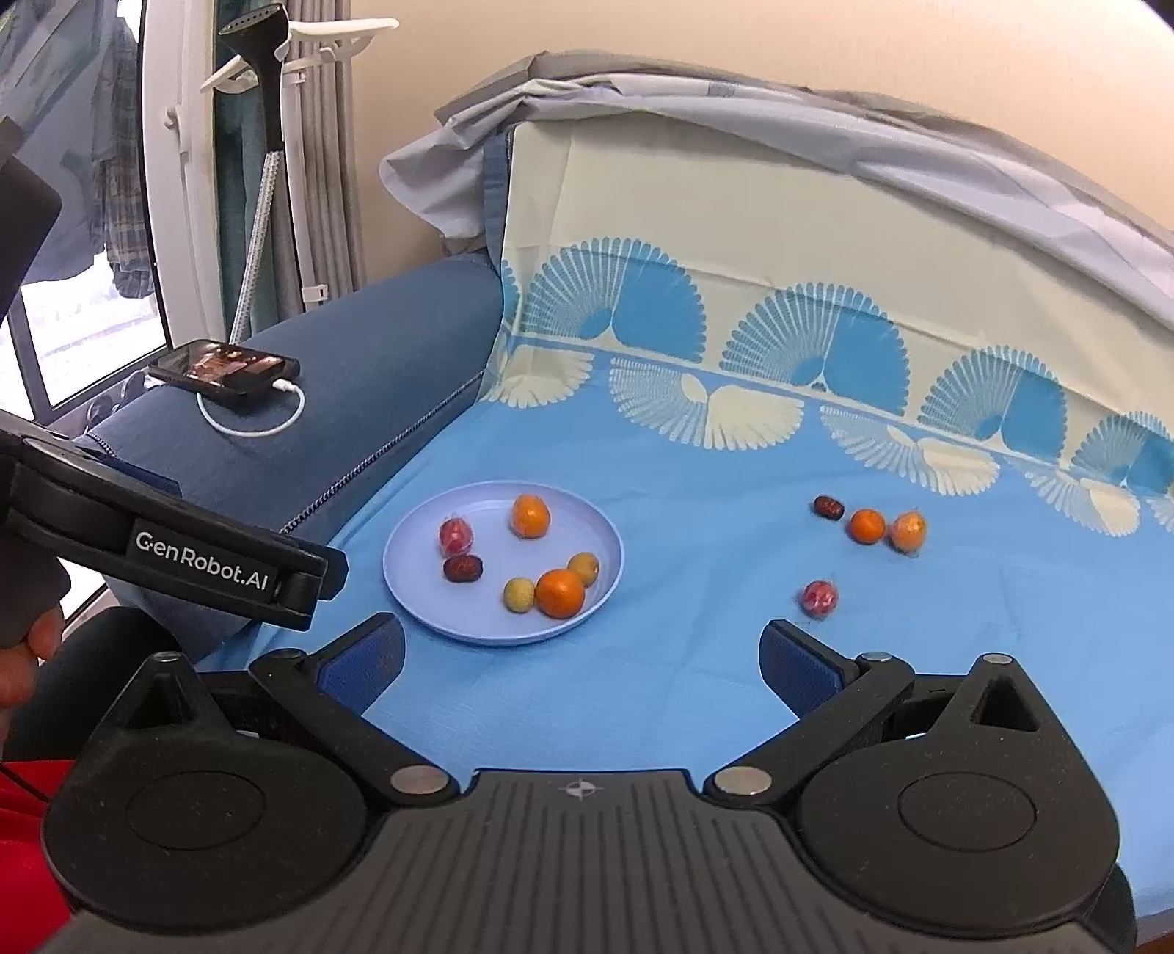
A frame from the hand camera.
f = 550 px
The small orange seen at 560,594 measures 4 centimeters across.
The depth of the dark red date seen at 462,568 is 43 centimeters.
